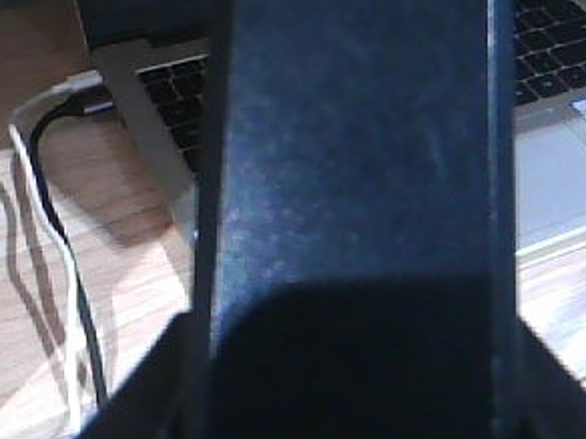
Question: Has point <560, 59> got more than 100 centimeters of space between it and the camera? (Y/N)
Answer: N.

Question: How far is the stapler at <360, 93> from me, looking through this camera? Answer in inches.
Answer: 3.7 inches.

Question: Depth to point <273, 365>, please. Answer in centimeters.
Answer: 9.1 centimeters.

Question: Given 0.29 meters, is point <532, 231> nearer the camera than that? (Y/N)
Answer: N.

